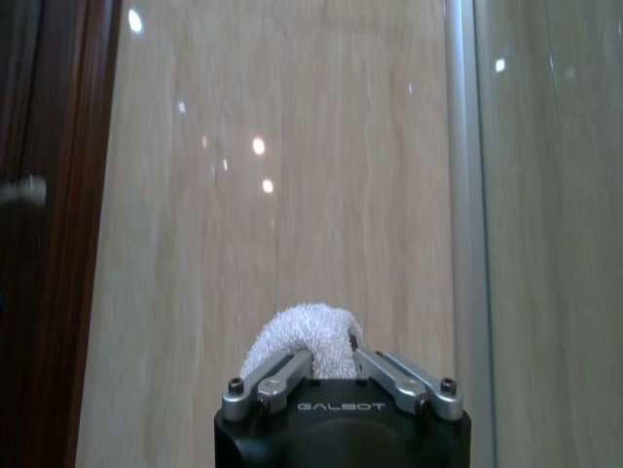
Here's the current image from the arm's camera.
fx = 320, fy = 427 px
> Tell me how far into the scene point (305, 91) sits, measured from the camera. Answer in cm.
Depth: 49.1 centimetres.
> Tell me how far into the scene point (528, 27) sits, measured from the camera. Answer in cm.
Depth: 53.8 centimetres.
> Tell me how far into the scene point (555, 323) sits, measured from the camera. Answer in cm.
Depth: 47.1 centimetres.
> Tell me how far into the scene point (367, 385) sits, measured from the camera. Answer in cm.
Depth: 15.2 centimetres.
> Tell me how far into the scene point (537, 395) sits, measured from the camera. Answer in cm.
Depth: 44.8 centimetres.
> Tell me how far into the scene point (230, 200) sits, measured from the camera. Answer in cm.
Depth: 45.5 centimetres.
